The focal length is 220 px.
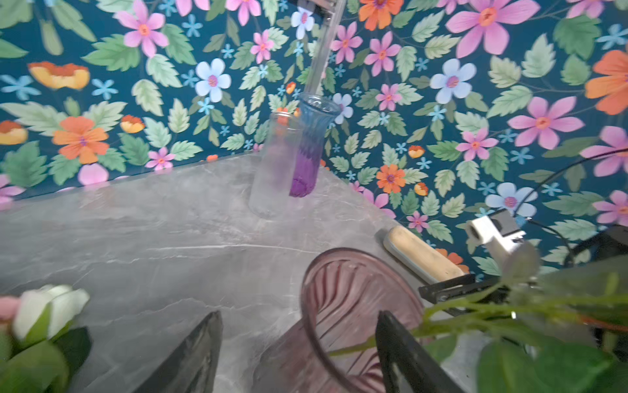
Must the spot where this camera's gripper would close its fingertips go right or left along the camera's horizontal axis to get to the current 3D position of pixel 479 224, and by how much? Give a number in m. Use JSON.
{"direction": "right", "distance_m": 0.236}

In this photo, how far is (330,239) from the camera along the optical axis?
0.50 metres

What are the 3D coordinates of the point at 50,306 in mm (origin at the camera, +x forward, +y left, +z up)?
(237, 271, -109)

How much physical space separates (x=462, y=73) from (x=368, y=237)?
41.6 centimetres

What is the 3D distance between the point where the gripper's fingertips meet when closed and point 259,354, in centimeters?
25.7

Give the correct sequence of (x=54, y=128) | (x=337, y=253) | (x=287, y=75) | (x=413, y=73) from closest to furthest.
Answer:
(x=337, y=253)
(x=54, y=128)
(x=413, y=73)
(x=287, y=75)

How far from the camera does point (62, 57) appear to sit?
0.33 m

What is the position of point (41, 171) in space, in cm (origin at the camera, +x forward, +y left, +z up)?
(37.5, 44.5, 4.5)

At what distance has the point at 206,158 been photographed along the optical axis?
1.988 ft

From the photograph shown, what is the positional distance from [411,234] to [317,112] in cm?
34.6

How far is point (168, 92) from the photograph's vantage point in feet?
1.50

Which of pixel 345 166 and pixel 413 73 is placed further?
pixel 345 166

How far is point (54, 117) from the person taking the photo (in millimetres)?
355

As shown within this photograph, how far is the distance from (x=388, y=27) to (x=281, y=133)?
0.44m

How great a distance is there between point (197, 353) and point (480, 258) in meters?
0.74

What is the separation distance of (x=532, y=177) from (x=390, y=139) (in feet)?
1.05

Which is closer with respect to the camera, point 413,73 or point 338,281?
point 338,281

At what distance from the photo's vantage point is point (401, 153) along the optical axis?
0.64m

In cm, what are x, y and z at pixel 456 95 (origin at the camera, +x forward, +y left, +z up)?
(52.2, -37.1, 23.2)

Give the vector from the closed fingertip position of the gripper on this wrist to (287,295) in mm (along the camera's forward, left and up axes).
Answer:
(278, 23, -101)

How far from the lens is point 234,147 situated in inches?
26.01

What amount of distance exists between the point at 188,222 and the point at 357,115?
55.7 cm

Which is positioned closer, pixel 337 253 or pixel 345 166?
pixel 337 253

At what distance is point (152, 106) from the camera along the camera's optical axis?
45.0cm

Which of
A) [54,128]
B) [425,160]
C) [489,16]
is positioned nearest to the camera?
[54,128]

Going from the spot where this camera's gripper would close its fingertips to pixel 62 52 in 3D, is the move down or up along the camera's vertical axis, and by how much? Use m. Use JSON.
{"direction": "up", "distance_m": 0.255}

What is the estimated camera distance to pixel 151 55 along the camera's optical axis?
1.327 feet
